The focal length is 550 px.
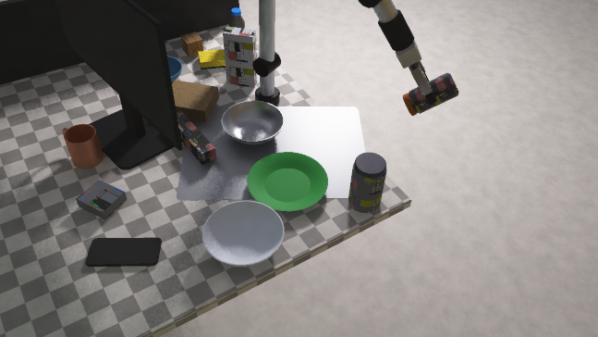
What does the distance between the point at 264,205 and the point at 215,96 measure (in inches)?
18.41

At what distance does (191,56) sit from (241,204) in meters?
0.700

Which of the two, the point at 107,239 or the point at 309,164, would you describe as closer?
the point at 107,239

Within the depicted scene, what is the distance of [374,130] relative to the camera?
262.4 cm

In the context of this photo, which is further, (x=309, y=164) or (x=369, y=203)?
(x=309, y=164)

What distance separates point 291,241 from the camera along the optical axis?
1.314 meters

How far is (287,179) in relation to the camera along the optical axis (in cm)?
144.6

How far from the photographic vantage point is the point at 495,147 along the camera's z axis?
2.562m

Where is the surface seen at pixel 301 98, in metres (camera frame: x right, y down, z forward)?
(0.009, -0.215, 1.689)

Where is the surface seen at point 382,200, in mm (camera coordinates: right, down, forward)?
(215, 82, 1409)

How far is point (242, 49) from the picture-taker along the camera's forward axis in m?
1.622

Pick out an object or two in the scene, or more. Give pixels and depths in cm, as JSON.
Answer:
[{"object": "mug", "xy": [84, 151], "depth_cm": 141.8}, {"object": "jar", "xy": [367, 182], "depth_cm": 129.1}, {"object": "plate", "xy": [287, 181], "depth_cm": 144.0}, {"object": "bowl", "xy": [252, 121], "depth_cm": 159.9}]

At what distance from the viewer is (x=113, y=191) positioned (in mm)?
1371

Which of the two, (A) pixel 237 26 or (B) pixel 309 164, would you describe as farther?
(A) pixel 237 26

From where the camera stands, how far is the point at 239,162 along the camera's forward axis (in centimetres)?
149.0

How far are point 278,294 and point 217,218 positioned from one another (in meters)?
0.766

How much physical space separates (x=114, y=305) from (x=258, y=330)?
2.597 feet

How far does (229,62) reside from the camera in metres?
1.664
